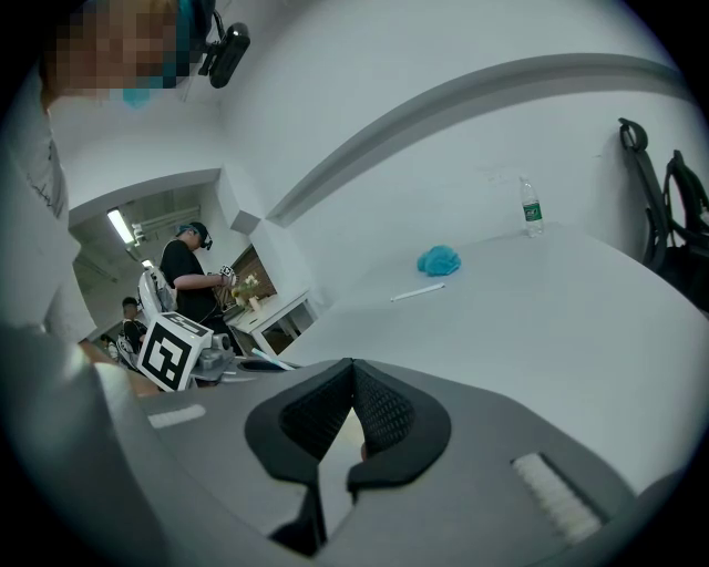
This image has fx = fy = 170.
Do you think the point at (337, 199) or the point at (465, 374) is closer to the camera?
The point at (465, 374).

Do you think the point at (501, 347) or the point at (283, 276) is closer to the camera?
The point at (501, 347).

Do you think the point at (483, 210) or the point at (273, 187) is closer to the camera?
The point at (483, 210).

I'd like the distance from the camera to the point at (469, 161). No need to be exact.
Around 605 millimetres.

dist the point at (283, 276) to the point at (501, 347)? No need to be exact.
Around 1595 millimetres.

